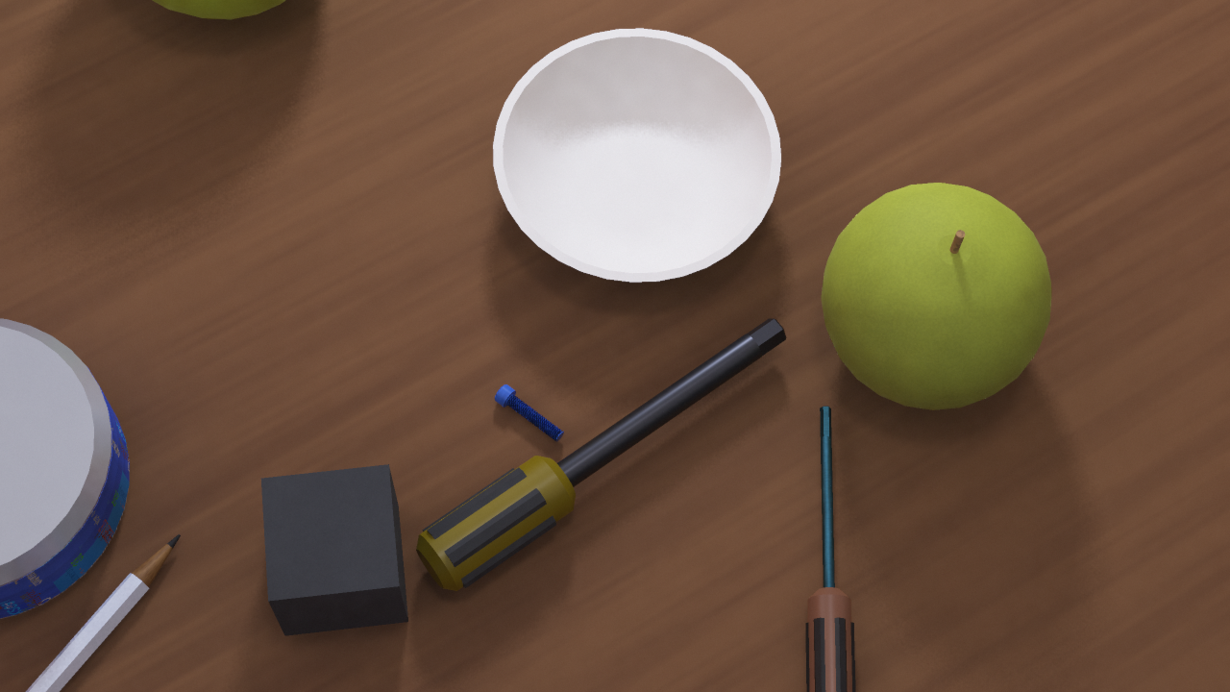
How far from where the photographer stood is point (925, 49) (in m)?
0.674

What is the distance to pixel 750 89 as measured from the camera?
63.9cm

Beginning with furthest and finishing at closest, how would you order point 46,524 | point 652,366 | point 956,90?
point 956,90, point 652,366, point 46,524

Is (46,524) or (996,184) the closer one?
(46,524)

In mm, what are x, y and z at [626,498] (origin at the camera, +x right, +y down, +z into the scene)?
(3, 46, 609)

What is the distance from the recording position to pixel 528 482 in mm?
589

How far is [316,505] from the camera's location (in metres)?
0.568

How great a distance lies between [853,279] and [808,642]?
106 millimetres

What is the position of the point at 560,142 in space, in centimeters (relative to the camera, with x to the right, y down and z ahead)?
(-1.7, -6.5, 65.1)

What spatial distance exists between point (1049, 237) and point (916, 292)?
9.4 centimetres

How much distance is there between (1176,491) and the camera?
61.4 cm

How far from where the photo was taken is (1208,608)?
60.0 cm

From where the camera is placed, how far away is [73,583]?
0.590 m

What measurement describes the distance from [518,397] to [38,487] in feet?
0.474

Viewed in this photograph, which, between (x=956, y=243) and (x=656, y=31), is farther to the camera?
(x=656, y=31)

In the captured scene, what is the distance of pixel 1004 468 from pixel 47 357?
0.940 feet

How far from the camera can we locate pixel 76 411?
22.79 inches
